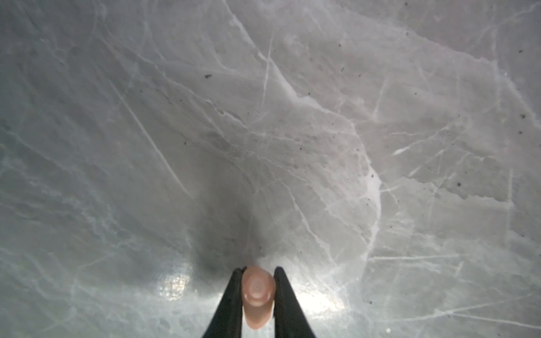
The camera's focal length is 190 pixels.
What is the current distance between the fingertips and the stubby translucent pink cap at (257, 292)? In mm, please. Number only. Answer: 15
